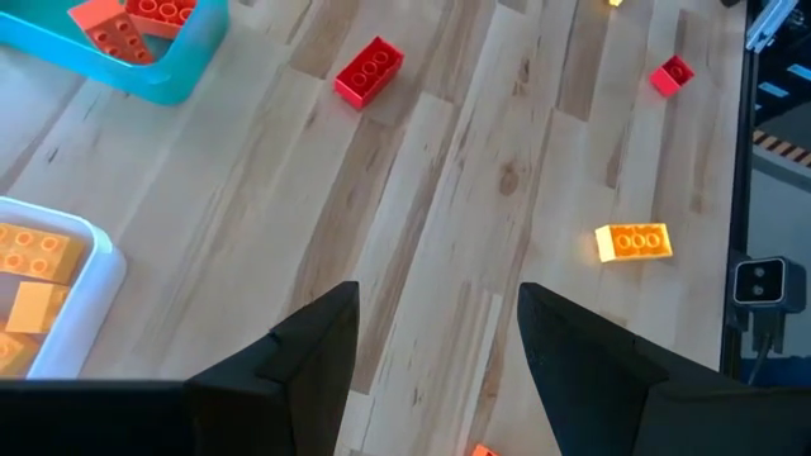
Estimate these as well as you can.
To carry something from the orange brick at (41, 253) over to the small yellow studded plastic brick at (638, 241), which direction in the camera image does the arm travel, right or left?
Right

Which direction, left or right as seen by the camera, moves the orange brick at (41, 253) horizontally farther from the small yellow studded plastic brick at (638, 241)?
Left

